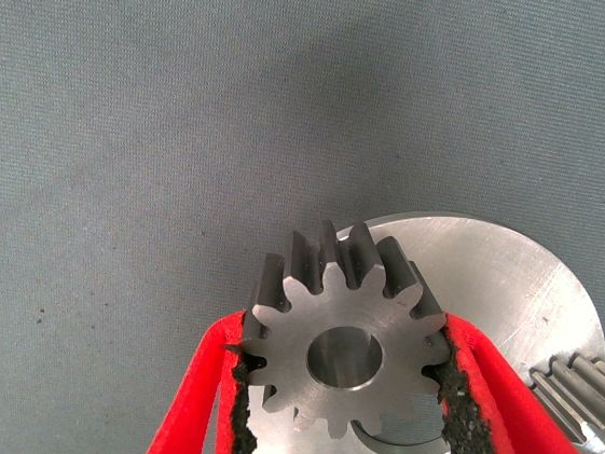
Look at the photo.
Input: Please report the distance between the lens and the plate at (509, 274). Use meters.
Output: 0.141 meters
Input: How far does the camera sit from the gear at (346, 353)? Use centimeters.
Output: 9.0 centimeters
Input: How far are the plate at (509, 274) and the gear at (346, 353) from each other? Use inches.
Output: 3.1 inches
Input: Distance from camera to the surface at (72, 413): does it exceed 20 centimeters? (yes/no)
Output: no
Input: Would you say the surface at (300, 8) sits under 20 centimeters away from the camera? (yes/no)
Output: yes
